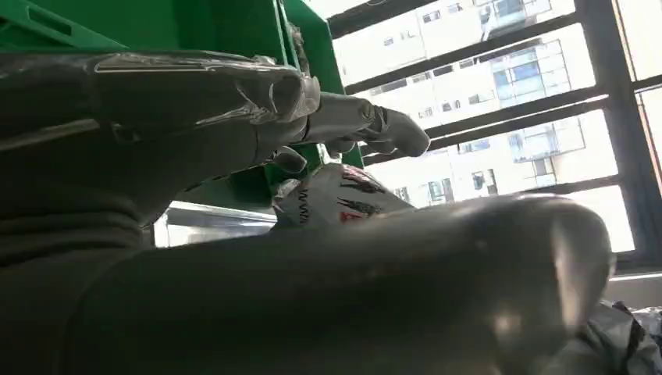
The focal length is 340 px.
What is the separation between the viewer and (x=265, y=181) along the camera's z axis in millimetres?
535

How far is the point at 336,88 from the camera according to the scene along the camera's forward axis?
69.2cm

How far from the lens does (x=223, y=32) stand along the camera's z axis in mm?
483

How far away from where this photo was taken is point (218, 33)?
0.48 meters

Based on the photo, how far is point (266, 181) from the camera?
1.758 ft
